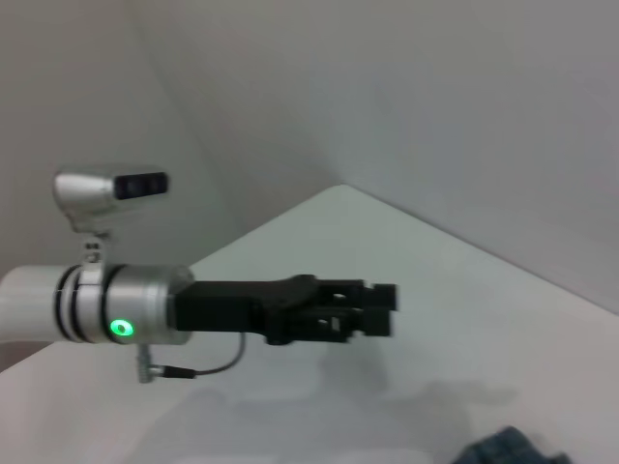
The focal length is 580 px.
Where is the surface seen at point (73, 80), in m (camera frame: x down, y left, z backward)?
(-0.314, 0.499, -1.214)

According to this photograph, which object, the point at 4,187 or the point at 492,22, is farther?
the point at 4,187

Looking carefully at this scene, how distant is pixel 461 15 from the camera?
0.49m

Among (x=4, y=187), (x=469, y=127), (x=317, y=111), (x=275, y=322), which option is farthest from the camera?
(x=4, y=187)

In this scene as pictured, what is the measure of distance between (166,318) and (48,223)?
99.4 centimetres

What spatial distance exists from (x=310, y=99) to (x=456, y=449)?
1.719 ft

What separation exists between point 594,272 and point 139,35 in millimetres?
1082

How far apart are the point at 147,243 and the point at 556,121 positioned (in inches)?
46.64

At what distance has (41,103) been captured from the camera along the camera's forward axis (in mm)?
1191

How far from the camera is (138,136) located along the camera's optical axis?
1354mm

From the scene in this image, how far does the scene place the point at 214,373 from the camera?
2.068ft

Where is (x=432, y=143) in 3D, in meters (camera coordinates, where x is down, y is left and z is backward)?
(-0.096, -0.125, -0.627)

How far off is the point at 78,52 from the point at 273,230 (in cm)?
65.6

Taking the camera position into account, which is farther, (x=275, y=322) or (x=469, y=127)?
(x=469, y=127)

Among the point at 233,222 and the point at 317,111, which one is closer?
the point at 317,111

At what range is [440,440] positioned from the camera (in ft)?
1.55

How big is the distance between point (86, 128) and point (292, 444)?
98.1 cm

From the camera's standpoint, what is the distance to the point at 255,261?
795 millimetres

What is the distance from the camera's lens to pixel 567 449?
17.07 inches

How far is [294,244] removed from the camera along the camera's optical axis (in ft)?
2.63

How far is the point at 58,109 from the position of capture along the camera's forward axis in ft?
4.00

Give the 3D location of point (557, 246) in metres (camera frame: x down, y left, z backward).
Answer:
(0.013, -0.223, -0.545)

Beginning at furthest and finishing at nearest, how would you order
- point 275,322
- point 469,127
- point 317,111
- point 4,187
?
1. point 4,187
2. point 317,111
3. point 469,127
4. point 275,322
